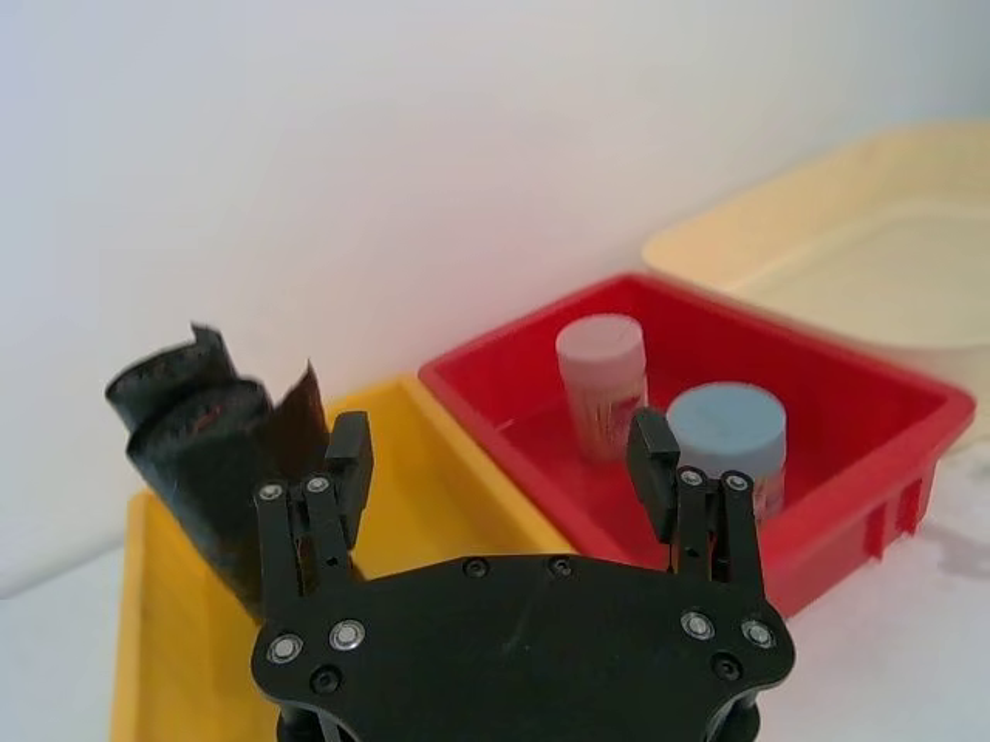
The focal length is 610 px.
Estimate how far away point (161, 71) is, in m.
0.348
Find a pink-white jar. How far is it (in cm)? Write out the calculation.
Position in the image: (599, 348)
Endpoints: (595, 316), (617, 457)
Size in pixels = √((617 - 595)² + (457 - 316)²) = 143 px
Actual size ≈ 8.5 cm
Distance from the camera = focal length · actual size / size in pixels = 610 · 8.5 / 143 = 36.3 cm
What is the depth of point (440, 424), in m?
0.338
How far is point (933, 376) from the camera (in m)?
0.288
